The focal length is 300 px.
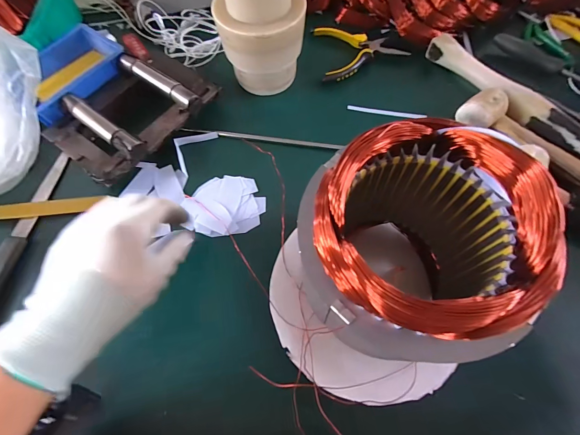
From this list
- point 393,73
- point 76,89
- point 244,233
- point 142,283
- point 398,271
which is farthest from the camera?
point 393,73

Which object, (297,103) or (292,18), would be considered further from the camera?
(297,103)

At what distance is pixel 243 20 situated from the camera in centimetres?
35.5

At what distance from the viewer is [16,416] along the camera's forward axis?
0.199 metres

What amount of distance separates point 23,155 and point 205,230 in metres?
0.238

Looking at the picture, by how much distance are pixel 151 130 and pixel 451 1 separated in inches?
18.93

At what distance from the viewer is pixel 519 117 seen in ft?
1.286

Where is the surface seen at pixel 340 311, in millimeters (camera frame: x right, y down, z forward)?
(30, 55, 175)

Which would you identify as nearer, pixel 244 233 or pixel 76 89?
pixel 244 233

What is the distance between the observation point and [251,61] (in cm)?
38.4

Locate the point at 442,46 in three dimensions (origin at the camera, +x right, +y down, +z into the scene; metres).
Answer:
(0.226, -0.252, 0.441)

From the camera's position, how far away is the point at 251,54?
0.373 metres

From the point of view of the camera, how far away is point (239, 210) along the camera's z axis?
363 millimetres

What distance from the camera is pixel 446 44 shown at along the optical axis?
43.8 centimetres

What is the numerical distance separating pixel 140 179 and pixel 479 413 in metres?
0.458

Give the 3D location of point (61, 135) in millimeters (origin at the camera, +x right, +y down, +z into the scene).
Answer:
(-294, -105, 384)

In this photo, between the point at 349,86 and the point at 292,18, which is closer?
the point at 292,18

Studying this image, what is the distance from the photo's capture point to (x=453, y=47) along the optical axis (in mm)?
433

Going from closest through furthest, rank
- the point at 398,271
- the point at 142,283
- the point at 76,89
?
the point at 142,283
the point at 398,271
the point at 76,89

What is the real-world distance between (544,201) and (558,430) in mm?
256

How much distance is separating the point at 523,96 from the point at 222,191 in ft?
1.337

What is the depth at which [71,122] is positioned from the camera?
39.2 centimetres

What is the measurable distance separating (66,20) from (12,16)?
0.086 meters
